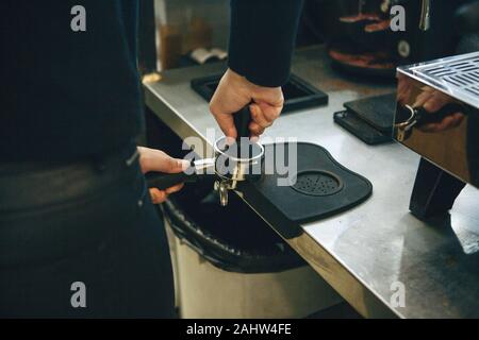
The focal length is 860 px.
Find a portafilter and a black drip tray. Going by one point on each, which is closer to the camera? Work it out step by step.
Portafilter: pixel (221, 162), depth ≈ 110.2 cm
Black drip tray: pixel (291, 92), depth ≈ 146.9 cm
Comparison: 110.2 < 146.9
Closer: portafilter
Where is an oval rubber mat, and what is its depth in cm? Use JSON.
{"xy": [312, 184], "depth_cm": 114.6}
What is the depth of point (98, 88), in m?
0.872
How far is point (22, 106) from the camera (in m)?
0.850
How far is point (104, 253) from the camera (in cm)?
91.5
